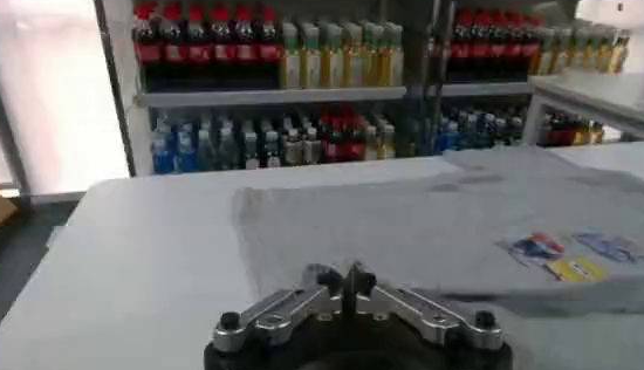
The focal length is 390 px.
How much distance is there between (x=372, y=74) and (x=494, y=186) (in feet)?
2.904

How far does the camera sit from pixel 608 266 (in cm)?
38.6

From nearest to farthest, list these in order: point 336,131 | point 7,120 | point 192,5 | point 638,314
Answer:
point 638,314 < point 192,5 < point 336,131 < point 7,120

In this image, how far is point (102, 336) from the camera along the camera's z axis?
295mm

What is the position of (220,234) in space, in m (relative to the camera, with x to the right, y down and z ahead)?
(-0.110, 0.054, 0.421)

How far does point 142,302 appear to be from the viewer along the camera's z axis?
1.075 feet

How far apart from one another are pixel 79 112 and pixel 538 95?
5.980ft

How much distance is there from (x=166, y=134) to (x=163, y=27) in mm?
356

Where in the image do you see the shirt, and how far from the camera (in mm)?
[450,227], 444 mm

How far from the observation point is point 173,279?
1.167ft

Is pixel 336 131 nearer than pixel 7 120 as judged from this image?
Yes

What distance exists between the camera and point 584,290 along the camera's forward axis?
35.2cm

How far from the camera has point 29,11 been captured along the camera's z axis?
4.825 ft

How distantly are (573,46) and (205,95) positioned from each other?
139.1 cm

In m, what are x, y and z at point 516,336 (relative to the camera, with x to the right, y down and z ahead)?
(0.153, 0.119, 0.302)

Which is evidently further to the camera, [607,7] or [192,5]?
[607,7]

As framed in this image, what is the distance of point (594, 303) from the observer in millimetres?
337

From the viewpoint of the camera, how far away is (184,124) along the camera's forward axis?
138.5 cm
